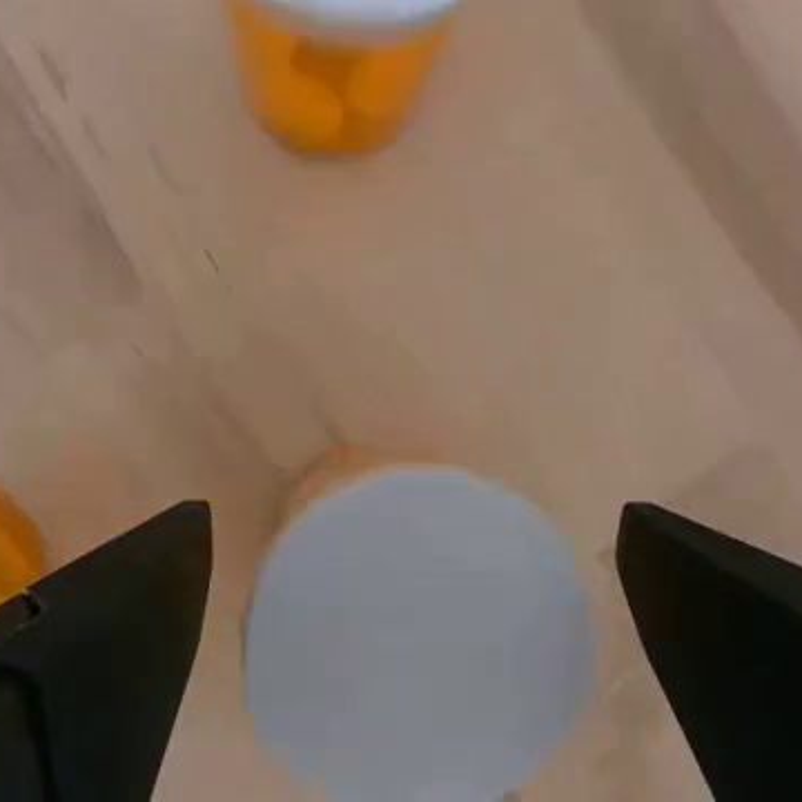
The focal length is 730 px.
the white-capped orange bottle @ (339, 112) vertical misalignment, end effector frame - 60 mm up
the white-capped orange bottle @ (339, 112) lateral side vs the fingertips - left
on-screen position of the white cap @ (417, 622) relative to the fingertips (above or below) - below
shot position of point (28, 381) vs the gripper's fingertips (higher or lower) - higher
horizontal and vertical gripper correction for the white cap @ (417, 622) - 2 mm to the left, 2 mm down
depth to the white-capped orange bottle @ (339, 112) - 140 mm
